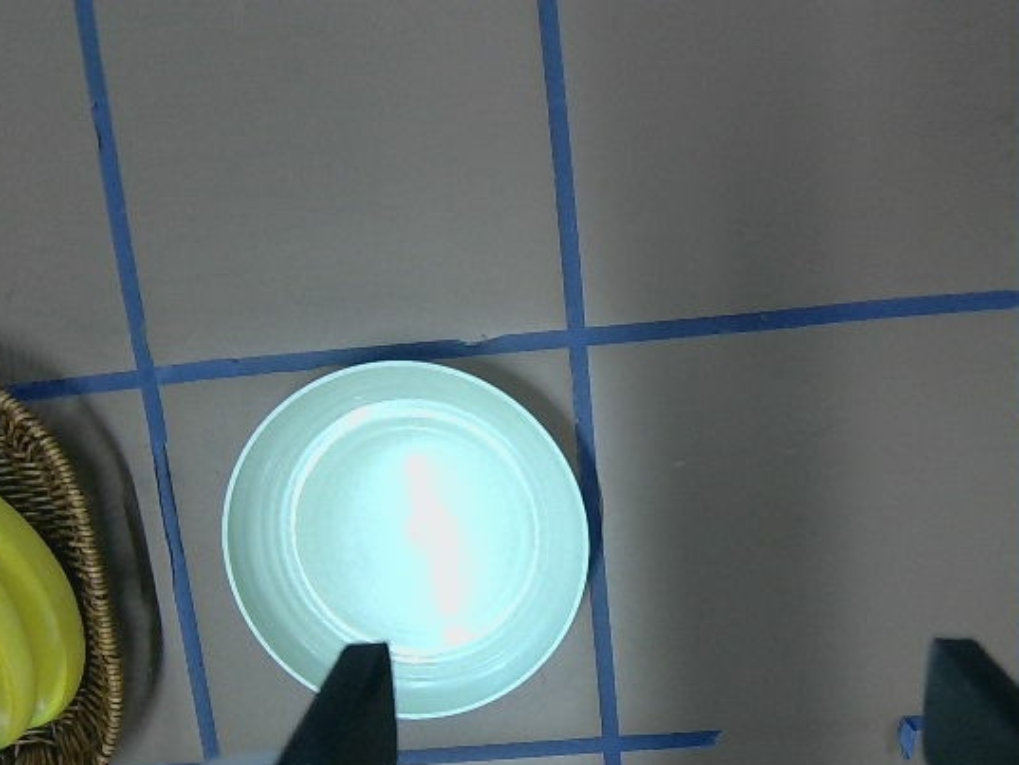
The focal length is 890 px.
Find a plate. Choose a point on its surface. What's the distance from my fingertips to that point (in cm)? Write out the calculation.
Where the fingertips would meet: pixel (657, 667), depth ≈ 15.9 cm
Plate: pixel (403, 507), depth ≈ 48.5 cm
Ahead = object depth - fingertip depth = 48.5 - 15.9 = 32.6 cm
Right of the fingertips ≈ -11.5 cm
Down from the fingertips ≈ -0.8 cm
Straight-line distance = sqrt(ahead^2 + right^2 + down^2) = sqrt(32.6^2 + (-11.5)^2 + (-0.8)^2) = 34.6 cm
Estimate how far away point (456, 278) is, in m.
0.466
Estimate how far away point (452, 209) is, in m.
0.460
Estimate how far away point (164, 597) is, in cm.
50.5
